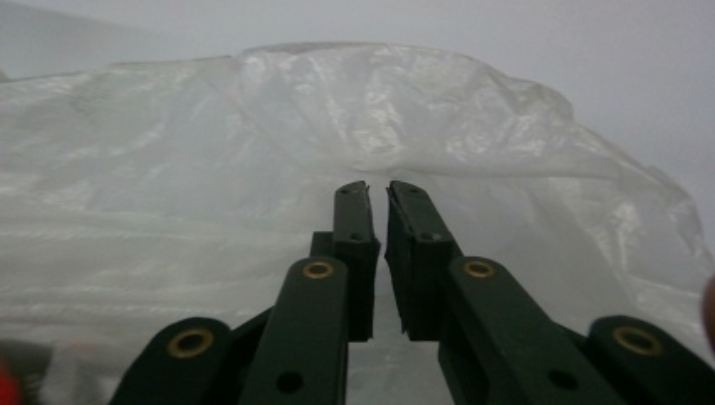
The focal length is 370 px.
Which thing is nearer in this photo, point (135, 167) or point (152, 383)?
point (152, 383)

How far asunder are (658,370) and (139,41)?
26.7 centimetres

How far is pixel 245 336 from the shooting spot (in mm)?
62

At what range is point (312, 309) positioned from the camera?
6.3 cm

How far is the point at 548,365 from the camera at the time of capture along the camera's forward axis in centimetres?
5.1

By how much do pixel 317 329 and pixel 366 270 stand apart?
0.077ft

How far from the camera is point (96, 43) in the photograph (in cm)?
22.4

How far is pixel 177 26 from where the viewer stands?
0.22 meters

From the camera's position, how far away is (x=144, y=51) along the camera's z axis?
211 millimetres

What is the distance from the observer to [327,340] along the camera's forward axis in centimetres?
5.7

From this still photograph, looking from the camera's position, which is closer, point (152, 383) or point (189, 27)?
point (152, 383)

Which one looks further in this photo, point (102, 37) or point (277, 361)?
point (102, 37)

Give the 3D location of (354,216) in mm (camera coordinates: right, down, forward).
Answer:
(0, 4, 90)

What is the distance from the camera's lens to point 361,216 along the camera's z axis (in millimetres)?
90

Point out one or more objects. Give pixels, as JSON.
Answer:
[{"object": "film", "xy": [253, 127]}]

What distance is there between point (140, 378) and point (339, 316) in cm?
2.9

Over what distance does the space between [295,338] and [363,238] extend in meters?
0.03

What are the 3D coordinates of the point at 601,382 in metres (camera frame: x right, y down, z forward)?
(0.032, 0.024, 0.048)
